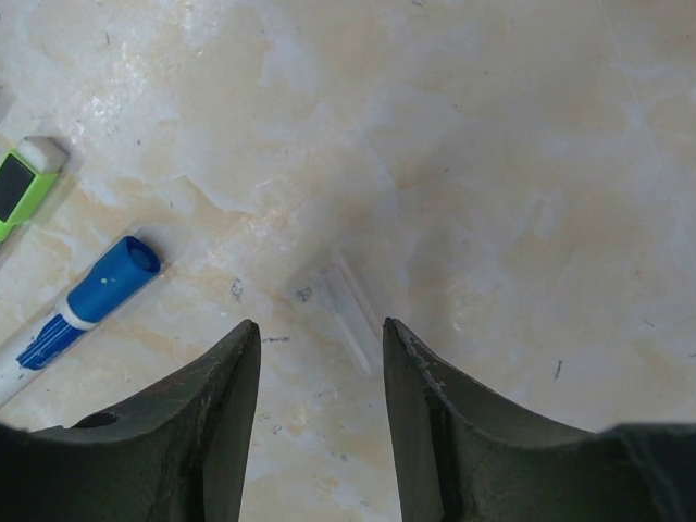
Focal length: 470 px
Estimate the distance between the camera and pixel 645,412. In metres, please.
Answer: 0.166 metres
I'd like the distance from the camera to pixel 166,145. In metres, please.
Answer: 0.156 metres
Say whether pixel 236,305 is located less than 0.26 metres from the camera that shot this. Answer yes or no.
Answer: yes
Which has the larger depth value, pixel 312,450 or pixel 599,222?
Answer: pixel 312,450
Where along the depth axis is pixel 295,247, counting from the camera? In metres, please.
Answer: 0.161 metres
At what distance from the camera does pixel 62,111 appear? In metres, please.
Answer: 0.156 metres
What is the true 3D distance from pixel 236,305 to pixel 599,222? In metres, please.
Answer: 0.125 metres
Can you estimate how far pixel 312,450 is from pixel 645,412? In metres, please.
Answer: 0.121 metres
